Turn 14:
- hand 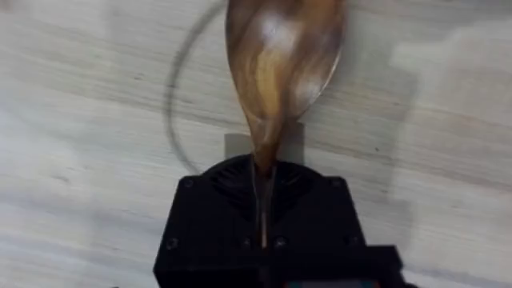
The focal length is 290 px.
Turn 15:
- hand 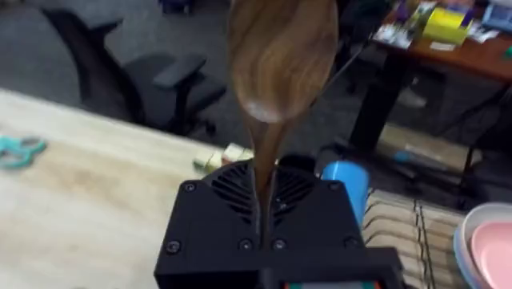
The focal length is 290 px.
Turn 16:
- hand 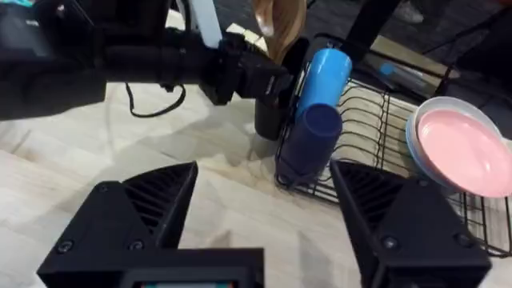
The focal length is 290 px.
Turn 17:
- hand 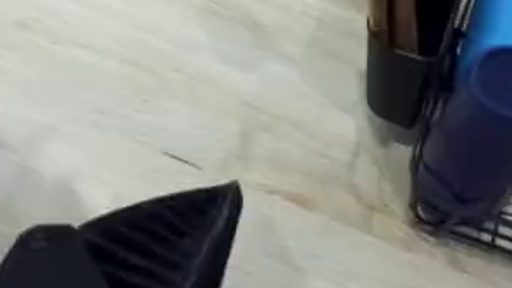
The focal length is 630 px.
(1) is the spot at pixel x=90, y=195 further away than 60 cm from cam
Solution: nope
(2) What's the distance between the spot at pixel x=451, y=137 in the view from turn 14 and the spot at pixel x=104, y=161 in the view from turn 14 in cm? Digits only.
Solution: 25.1
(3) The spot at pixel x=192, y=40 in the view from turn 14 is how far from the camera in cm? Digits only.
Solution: 18.6
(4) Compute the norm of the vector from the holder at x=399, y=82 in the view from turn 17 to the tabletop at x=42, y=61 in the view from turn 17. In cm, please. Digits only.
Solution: 28.7
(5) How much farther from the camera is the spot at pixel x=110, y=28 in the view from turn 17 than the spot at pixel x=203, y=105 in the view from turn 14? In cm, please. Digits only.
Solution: 34.8
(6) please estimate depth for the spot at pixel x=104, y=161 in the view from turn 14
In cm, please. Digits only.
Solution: 22.4
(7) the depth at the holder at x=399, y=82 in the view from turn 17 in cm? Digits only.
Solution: 42.1
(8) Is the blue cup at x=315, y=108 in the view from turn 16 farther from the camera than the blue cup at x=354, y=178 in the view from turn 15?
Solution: nope
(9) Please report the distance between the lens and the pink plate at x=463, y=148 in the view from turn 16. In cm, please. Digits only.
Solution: 52.5
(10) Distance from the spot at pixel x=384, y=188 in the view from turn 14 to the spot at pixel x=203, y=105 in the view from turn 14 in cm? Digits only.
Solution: 14.5
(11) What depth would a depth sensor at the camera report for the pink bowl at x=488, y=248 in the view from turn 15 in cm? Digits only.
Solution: 41.8
